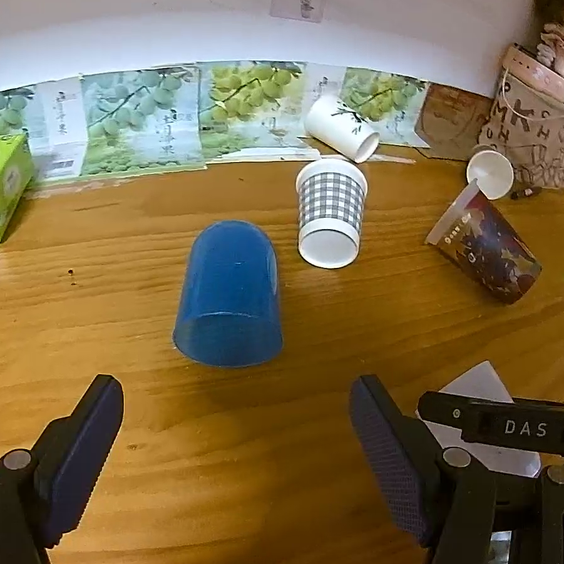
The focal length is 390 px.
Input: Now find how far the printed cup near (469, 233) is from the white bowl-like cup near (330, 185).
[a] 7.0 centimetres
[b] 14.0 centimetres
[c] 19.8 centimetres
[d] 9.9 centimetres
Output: [b] 14.0 centimetres
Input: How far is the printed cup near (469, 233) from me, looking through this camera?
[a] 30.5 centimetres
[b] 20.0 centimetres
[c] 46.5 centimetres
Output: [a] 30.5 centimetres
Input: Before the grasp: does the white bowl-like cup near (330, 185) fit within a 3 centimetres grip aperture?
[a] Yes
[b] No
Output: [b] No
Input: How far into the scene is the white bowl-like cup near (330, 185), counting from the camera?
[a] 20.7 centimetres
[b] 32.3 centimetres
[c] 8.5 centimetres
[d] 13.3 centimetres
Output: [b] 32.3 centimetres
